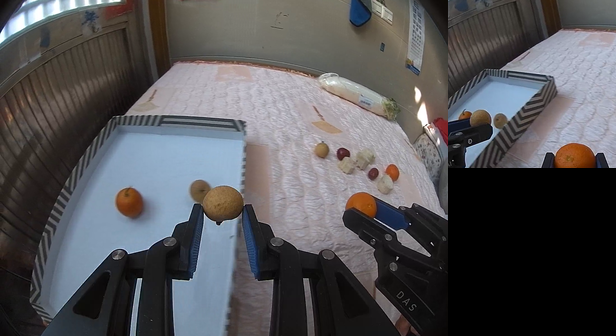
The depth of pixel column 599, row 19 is 68.8 cm.
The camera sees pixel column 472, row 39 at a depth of 55.0 cm.
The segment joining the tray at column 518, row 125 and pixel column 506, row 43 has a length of 51.3 cm.
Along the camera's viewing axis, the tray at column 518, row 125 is 22.2 cm out.
